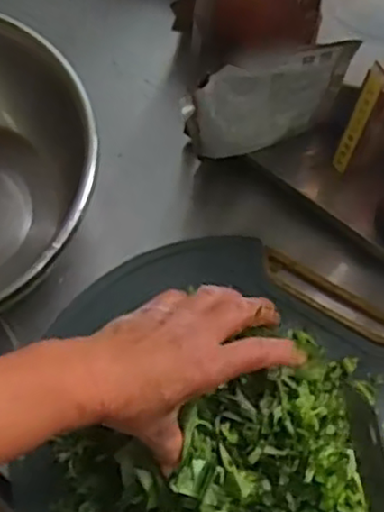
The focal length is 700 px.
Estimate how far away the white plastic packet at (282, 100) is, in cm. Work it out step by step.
Endpoints: (182, 116), (361, 44)
True size ≈ 15.8 cm
Size in the image = √((361 - 182)² + (116 - 44)²) = 193 px
Distance from the camera = focal length · true size / size in the image = 700 · 15.8 / 193 = 57.3 cm
